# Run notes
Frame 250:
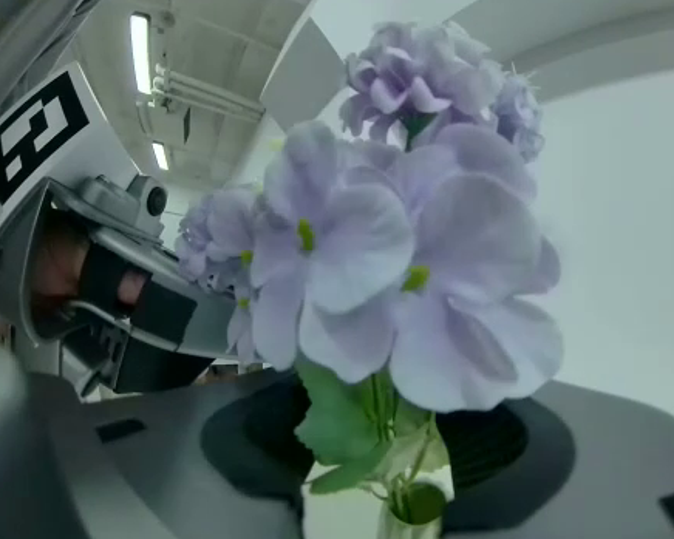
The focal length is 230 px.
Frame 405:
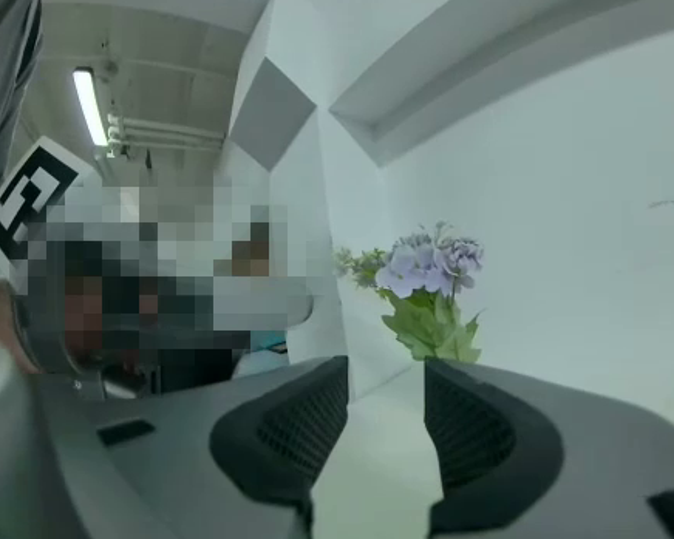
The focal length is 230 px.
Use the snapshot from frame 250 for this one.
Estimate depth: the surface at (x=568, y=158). 0.217 m
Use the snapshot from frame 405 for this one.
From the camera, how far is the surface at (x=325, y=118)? 0.525 m
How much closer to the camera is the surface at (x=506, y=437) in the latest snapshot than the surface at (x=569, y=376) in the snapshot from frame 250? 0.158 m
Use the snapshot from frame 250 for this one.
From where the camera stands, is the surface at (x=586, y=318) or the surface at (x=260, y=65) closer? the surface at (x=586, y=318)
